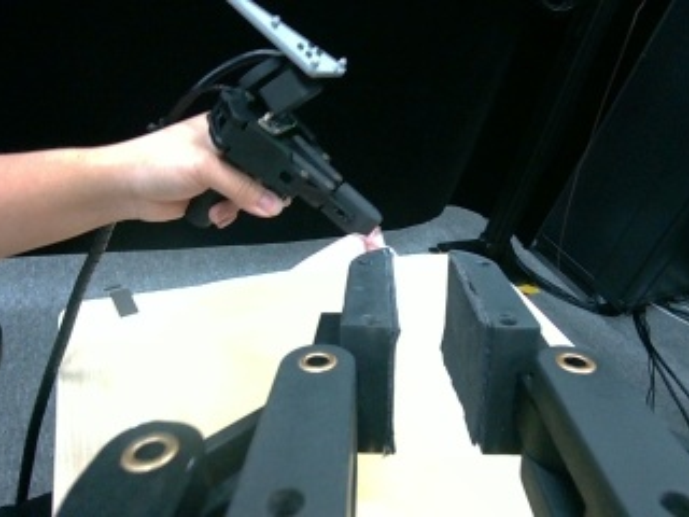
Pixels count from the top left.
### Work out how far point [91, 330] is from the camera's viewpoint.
534 mm

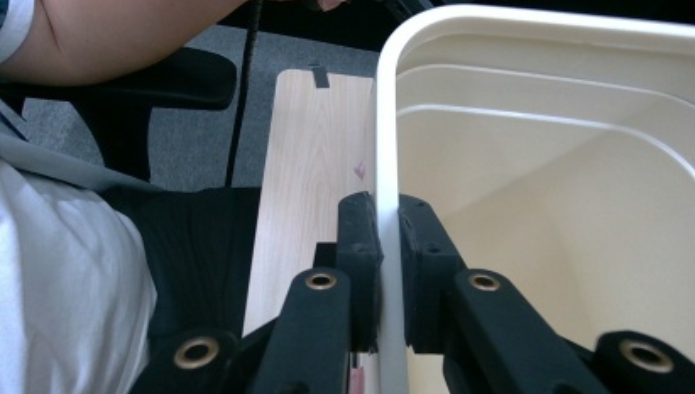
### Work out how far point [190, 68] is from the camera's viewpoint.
445 mm

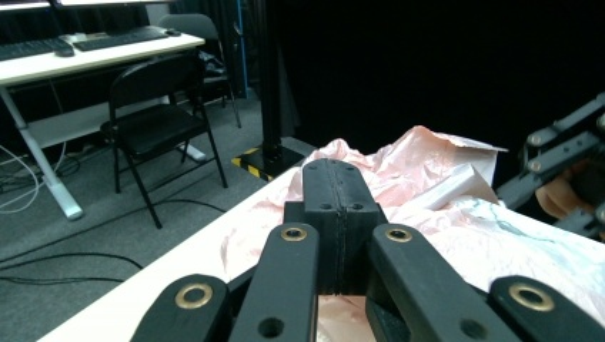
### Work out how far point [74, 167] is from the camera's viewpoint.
1948 mm

